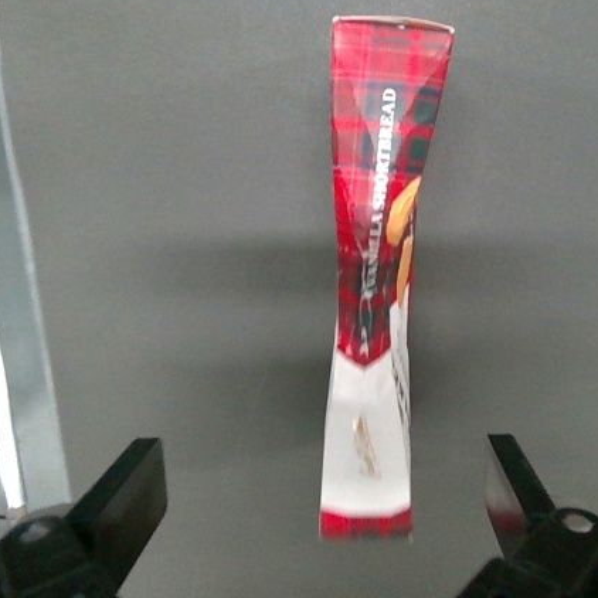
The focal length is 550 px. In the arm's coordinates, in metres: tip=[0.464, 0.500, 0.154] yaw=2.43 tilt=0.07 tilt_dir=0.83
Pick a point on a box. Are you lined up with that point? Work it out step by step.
Box: pixel (379, 201)
Spot straight below the gripper: (328, 371)
Error right in the image ≈ 0.020 m
Error up in the image ≈ 0.066 m
Image right, in the arm's axes = (cos(yaw), sin(yaw)) = (cos(2.43), sin(2.43)) = (-0.757, 0.653)
Image up, in the arm's axes = (-sin(yaw), cos(yaw)) = (-0.653, -0.757)
Move = error right · image right + error up · image up = 0.020 · (-0.757, 0.653) + 0.066 · (-0.653, -0.757) = (-0.058, -0.037) m
New position = tip + move = (0.464, 0.500) + (-0.058, -0.037) = (0.406, 0.463) m
Distance to move = √((-0.058)² + (-0.037)²) = 0.069 m
Lined up (within 0.02 m)? 0.069 ≥ 0.02, so no
